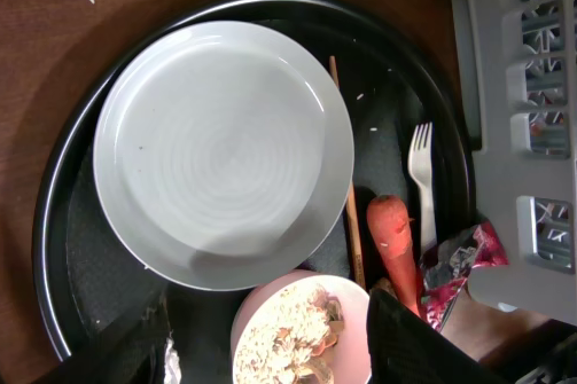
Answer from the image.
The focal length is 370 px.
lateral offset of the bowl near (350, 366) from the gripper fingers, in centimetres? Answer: Laterally, the bowl near (350, 366) lies away from the gripper tips by 6.5 cm to the right.
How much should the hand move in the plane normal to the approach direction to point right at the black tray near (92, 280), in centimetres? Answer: To center the black tray near (92, 280) on the tool axis, the gripper moves 12.0 cm to the left and 10.0 cm down.
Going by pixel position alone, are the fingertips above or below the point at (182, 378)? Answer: In the picture, the fingertips are above the point at (182, 378).
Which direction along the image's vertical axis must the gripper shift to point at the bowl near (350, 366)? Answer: To point straight at the bowl near (350, 366), the robot's hand shifts in its camera picture down.
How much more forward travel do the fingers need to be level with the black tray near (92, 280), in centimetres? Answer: Along the gripper's pointing direction, the black tray near (92, 280) lies ahead of the fingertips by 12.3 cm.
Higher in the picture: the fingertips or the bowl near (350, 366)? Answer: In the picture, the fingertips appear higher than the bowl near (350, 366).
